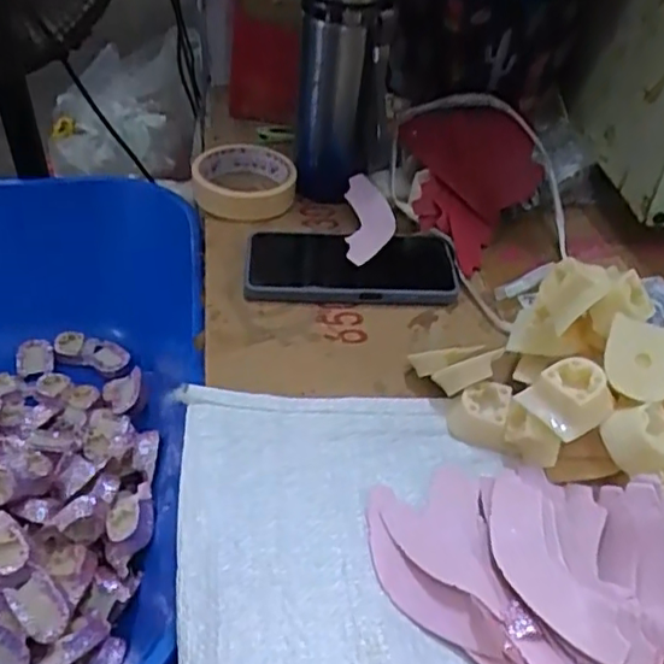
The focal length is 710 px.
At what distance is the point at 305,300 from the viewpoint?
534 millimetres

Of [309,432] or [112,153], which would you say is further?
[112,153]

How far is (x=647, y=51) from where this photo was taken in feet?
1.81

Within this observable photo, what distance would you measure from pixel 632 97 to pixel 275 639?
1.612 ft

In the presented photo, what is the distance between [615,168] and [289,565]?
17.66 inches

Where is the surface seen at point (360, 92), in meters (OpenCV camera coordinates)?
(0.024, -0.196, 0.588)

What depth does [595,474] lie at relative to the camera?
0.41m

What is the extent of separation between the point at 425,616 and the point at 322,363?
197mm

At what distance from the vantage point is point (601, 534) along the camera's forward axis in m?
0.38

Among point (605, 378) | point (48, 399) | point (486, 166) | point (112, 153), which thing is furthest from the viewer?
point (112, 153)

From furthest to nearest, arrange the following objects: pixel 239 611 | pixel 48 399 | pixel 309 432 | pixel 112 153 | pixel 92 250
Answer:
pixel 112 153 → pixel 92 250 → pixel 48 399 → pixel 309 432 → pixel 239 611

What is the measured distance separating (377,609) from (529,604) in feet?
0.25

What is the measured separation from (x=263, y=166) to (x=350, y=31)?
15.4 cm

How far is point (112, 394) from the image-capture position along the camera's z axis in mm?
735

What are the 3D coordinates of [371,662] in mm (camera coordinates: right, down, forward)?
(19, 159, 340)

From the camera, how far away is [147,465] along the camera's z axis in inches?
23.54

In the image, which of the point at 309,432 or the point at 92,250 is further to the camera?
the point at 92,250

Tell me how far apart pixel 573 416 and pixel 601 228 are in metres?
0.30

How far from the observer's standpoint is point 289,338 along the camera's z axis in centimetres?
51.1

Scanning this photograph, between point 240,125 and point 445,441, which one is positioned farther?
point 240,125

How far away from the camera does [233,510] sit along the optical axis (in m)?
0.40

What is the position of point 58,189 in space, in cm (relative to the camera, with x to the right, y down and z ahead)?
(-29.7, -15.4, 77.3)

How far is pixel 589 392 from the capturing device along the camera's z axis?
1.288 feet
